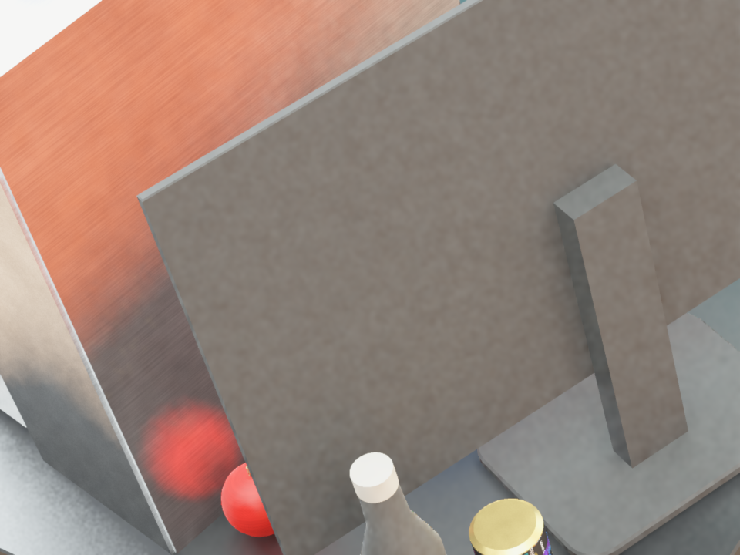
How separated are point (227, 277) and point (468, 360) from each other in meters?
0.242

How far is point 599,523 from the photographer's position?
1.792 metres

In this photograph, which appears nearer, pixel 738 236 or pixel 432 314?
pixel 432 314

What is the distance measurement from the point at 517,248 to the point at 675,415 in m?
0.239

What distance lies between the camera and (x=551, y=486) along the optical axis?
6.000ft

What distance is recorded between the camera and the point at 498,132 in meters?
1.593

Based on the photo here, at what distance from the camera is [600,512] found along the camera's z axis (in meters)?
1.799

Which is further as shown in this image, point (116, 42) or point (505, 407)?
point (505, 407)

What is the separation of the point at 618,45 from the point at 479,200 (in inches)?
5.60

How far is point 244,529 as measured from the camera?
1.849 metres

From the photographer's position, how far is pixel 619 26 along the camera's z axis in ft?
5.256

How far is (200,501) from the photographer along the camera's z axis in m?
1.876

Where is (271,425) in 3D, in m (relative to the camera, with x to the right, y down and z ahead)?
(-0.068, 0.102, 1.623)

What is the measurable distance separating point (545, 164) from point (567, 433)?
1.009 feet

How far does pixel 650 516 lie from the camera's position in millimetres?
1785

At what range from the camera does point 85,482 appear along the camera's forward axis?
6.347ft

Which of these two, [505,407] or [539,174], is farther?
[505,407]

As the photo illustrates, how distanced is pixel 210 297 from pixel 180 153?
0.206 meters

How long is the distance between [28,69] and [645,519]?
582mm

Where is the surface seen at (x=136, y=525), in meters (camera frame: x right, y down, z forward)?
(-0.189, 0.201, 1.904)

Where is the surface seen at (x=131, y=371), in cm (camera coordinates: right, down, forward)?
(-17.9, 7.1, 176.1)
